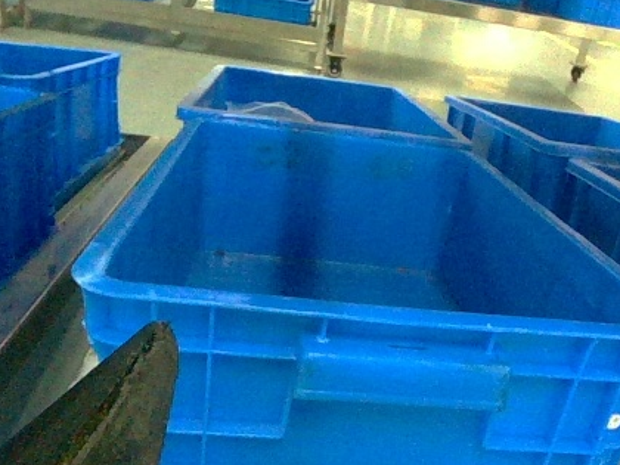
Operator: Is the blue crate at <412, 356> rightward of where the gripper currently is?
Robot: Yep
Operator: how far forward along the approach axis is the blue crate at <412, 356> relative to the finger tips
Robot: Around 5.4 in forward.
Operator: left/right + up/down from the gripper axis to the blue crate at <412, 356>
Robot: You'd move 1.0 in right and 4.5 in down.
